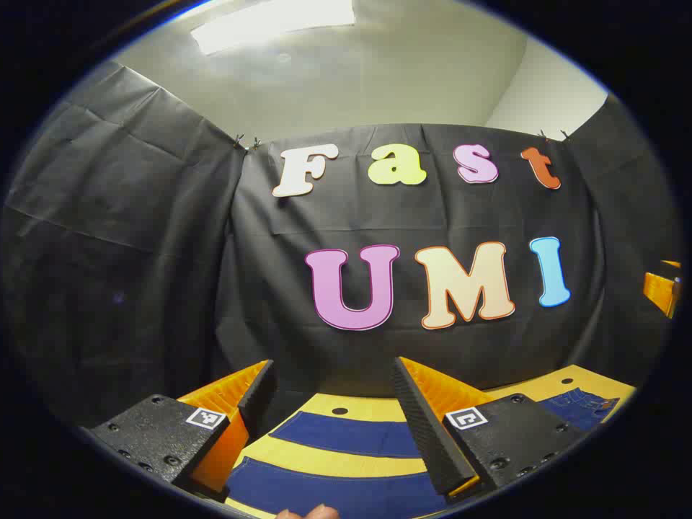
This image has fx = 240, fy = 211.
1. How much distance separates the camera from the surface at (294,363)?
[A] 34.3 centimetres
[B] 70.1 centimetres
B
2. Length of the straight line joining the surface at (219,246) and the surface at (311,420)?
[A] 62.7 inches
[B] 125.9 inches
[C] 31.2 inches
C
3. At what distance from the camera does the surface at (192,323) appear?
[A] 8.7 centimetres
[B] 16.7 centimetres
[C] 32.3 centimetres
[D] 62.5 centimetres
D
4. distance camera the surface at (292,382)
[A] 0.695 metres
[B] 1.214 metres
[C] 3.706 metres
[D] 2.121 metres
A
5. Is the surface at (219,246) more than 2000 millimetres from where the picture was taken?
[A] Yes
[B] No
B
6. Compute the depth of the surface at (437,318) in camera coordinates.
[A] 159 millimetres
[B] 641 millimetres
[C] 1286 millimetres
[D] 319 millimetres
B
